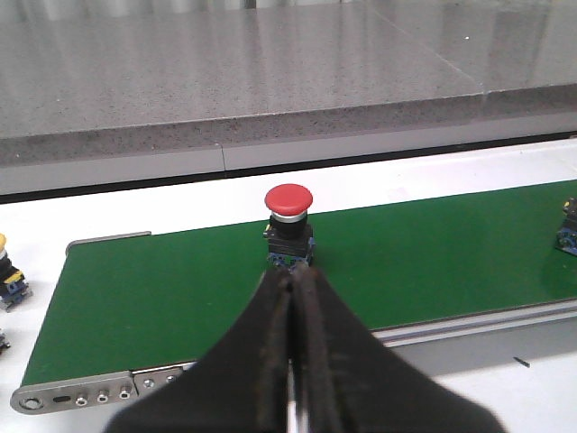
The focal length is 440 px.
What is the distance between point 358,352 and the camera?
0.247ft

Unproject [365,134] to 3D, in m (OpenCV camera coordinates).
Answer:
(0.110, -0.088, 0.635)

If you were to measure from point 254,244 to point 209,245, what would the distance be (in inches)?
1.67

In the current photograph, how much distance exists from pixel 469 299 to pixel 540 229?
12.2 centimetres

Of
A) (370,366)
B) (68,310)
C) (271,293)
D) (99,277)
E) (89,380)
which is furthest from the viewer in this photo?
(99,277)

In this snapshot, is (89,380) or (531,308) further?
(531,308)

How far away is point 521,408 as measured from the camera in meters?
0.345

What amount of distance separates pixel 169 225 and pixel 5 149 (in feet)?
0.746

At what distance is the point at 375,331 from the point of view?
32.9 centimetres

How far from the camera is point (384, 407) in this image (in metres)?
0.060

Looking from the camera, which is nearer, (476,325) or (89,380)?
(89,380)

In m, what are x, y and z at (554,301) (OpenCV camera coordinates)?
(0.204, 0.081, 0.343)

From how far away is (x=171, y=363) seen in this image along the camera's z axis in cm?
31.3

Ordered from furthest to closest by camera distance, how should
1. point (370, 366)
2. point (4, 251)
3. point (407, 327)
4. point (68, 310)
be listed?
point (4, 251), point (68, 310), point (407, 327), point (370, 366)

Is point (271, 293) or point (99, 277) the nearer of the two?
point (271, 293)

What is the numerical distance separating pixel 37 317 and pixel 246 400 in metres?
0.458

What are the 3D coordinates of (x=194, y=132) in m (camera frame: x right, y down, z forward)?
(-0.126, -0.085, 0.586)

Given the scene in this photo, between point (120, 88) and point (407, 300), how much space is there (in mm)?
534

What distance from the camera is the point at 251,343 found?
79 mm

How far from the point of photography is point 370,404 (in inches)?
2.40

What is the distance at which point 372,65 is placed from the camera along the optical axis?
0.729 m

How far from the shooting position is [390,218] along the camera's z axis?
44.0 centimetres

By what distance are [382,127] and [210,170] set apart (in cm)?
25.2
